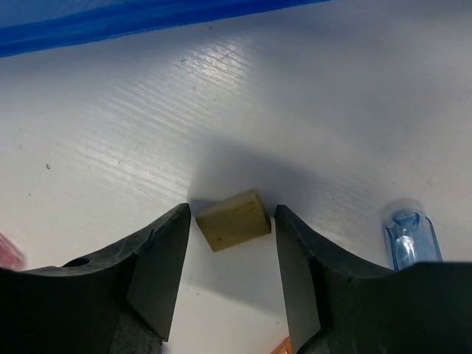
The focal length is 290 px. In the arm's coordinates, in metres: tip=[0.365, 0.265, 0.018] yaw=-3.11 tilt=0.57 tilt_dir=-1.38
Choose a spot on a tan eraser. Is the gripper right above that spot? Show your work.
Tan eraser: pixel (231, 221)
Going straight down, the gripper lands at: (231, 212)
Gap right in the picture: about 0.001 m
Gap up in the picture: about -0.002 m
Picture right, in the arm's axes = (cos(yaw), sin(yaw)) = (cos(-3.11), sin(-3.11)) = (-1.000, -0.032)
Picture up, in the arm's axes = (-sin(yaw), cos(yaw)) = (0.032, -1.000)
Move = gap right * picture right + gap up * picture up = 0.001 * (-1.000, -0.032) + (-0.002) * (0.032, -1.000) = (-0.001, 0.002) m
Goal = tip + move = (0.365, 0.265) + (-0.001, 0.002) = (0.364, 0.267) m
Length of the move = sqrt((-0.001)^2 + 0.002^2) = 0.002 m
Lined up (within 0.02 m)? 0.002 < 0.02, so yes
